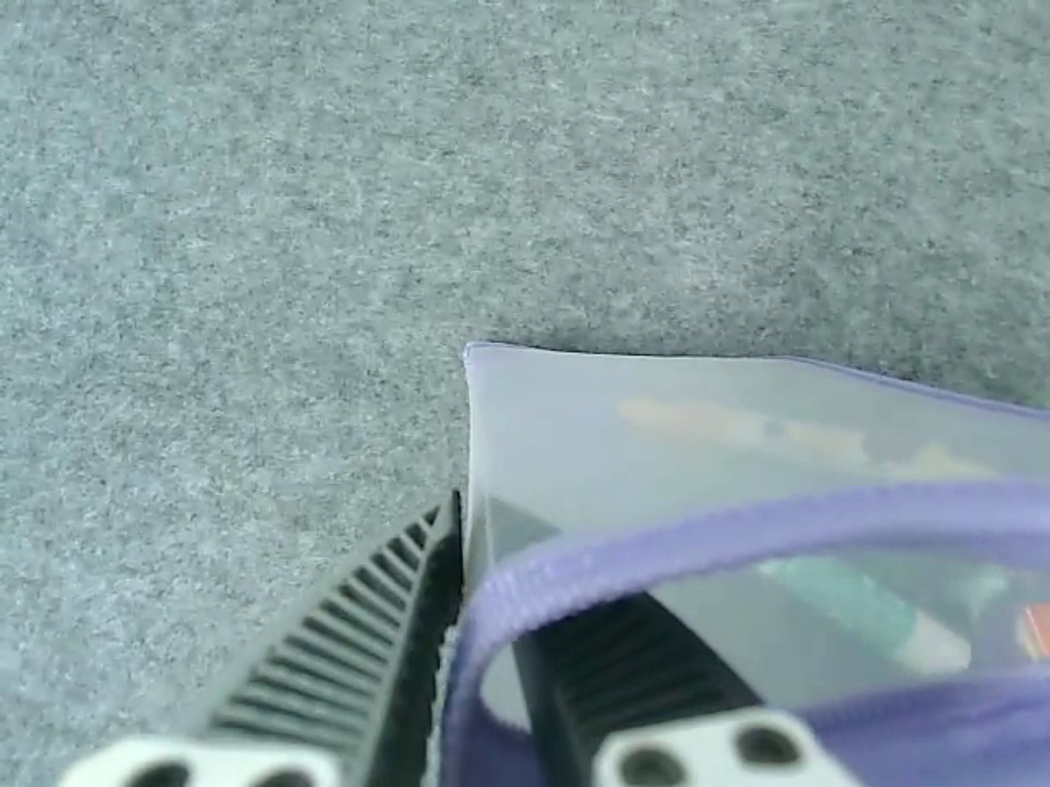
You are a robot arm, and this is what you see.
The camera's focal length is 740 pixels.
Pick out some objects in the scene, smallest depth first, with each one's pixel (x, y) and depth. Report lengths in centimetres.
teal and white marker: [904, 633]; 24.6 cm
beige pen: [837, 448]; 26.2 cm

